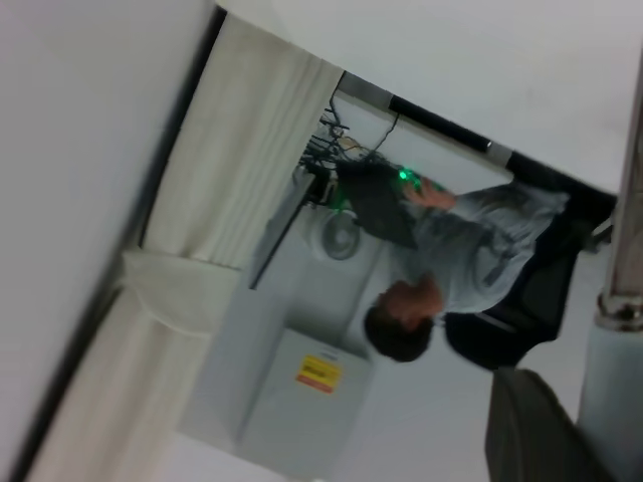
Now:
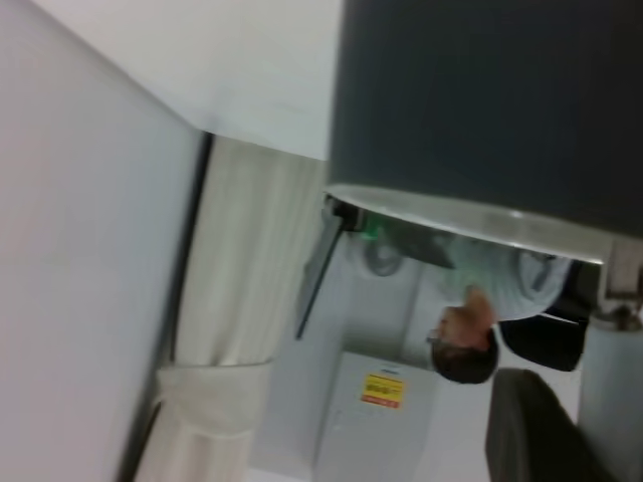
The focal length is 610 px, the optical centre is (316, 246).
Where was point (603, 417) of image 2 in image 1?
on the gripper
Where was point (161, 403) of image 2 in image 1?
[121, 287]
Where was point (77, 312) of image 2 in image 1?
[70, 132]
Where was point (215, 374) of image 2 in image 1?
[184, 265]
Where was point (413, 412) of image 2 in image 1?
[345, 398]
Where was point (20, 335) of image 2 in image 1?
[17, 118]
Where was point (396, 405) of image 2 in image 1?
[330, 389]
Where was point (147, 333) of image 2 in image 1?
[122, 207]
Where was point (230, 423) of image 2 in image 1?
[191, 319]
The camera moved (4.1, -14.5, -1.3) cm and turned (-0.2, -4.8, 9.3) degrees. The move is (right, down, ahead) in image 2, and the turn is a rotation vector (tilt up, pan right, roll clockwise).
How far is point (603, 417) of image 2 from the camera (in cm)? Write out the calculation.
In image 1: it moves with the camera, so can't triangulate
Estimated depth ≈ 11.7 cm
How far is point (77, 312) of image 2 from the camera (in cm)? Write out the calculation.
In image 1: (70, 132)
Lens distortion: small
Corrected for the turn = (70, 132) rotated by (0.2, 4.8, -9.3) degrees = (113, 169)
Disparity in y = 169 - 312 = -143 px
Pixels from centre = 169 - 246 = -77 px
Depth = (focal length × move down - pixels from centre × move ahead) / disparity = (610 × (-14.5) - (-77) × (-1.3)) / (-143) = (-8845 - 100.1) / (-143) = -8945.1 / (-143) = 62.6 cm
